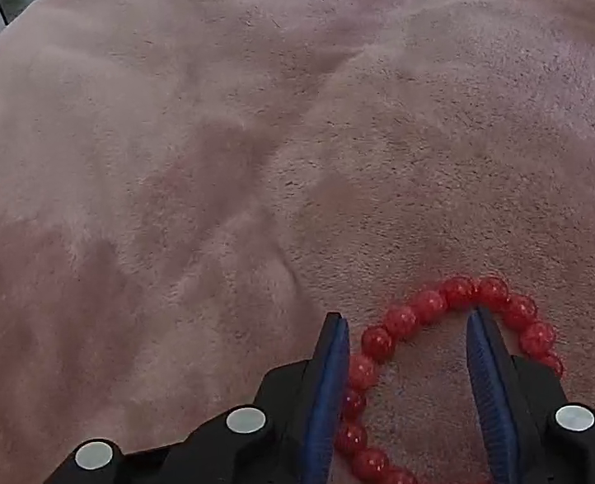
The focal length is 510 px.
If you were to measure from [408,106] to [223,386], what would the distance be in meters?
0.123

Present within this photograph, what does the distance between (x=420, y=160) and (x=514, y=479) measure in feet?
0.413

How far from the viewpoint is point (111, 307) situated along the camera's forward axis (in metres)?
0.157

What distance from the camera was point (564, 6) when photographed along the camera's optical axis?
22.1 cm

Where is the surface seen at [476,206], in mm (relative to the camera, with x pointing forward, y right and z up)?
(160, 59, 11)

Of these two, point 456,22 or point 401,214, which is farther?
point 456,22

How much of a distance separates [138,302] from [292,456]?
3.71 inches

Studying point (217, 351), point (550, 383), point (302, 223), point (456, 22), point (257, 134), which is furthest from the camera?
point (456, 22)

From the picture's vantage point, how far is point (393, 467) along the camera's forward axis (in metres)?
0.122

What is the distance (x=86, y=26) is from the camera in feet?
0.760

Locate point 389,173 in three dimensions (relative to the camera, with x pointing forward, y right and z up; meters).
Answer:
(0.172, 0.032, 0.024)

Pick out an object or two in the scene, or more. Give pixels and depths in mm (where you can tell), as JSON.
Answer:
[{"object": "red bead bracelet", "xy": [447, 397]}, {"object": "pink blanket", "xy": [232, 91], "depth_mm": 206}]

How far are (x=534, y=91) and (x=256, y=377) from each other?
0.154 m

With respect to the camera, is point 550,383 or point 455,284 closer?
point 550,383

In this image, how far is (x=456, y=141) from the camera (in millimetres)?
175

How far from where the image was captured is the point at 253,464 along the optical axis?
3.05 inches

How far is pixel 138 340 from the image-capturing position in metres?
0.150

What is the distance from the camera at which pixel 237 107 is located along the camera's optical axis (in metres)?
0.201
